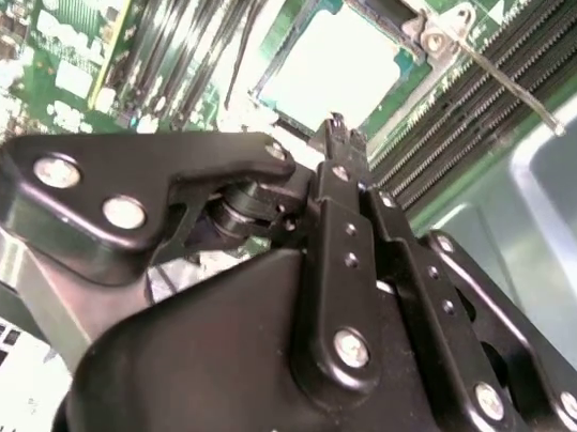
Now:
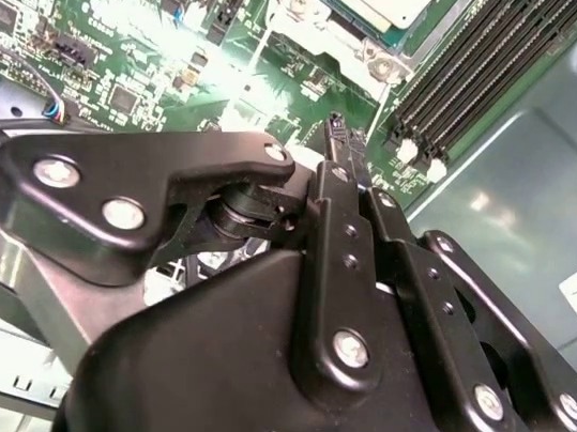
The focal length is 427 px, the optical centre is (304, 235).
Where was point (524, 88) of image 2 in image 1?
[468, 181]
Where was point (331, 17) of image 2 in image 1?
[278, 123]
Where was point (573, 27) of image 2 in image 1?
[512, 132]
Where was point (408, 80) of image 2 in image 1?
hidden
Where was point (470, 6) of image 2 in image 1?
[411, 114]
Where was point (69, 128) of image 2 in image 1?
hidden
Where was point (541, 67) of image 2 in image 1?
[483, 165]
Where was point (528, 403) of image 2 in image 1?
on the gripper
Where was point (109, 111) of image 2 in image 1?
hidden
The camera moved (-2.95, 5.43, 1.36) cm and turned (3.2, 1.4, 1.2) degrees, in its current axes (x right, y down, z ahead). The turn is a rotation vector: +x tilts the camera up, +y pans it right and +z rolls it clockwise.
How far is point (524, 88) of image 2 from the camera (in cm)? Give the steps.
Same point in image 1: (468, 181)
Lens distortion: small
Corrected for the turn = (468, 181) rotated by (-3.2, -1.4, -1.2) degrees = (454, 202)
Shift in y = 202 − 88 = 114 px
Pixels from centre = 202 − 235 = -33 px
Depth = (focal length × move down − pixels from centre × move ahead) / shift = (427 × 5.43 − (-33) × 1.36) / 114 = (2318.61 − (-44.88)) / 114 = 2363.49 / 114 = 20.7 cm
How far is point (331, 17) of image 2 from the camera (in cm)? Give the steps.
Same point in image 1: (278, 123)
Lens distortion: small
Corrected for the turn = (278, 123) rotated by (-3.2, -1.4, -1.2) degrees = (266, 149)
Shift in y = 149 − 17 = 132 px
Pixels from centre = 149 − 235 = -86 px
Depth = (focal length × move down − pixels from centre × move ahead) / shift = (427 × 5.43 − (-86) × 1.36) / 132 = (2318.61 − (-116.96)) / 132 = 2435.57 / 132 = 18.5 cm
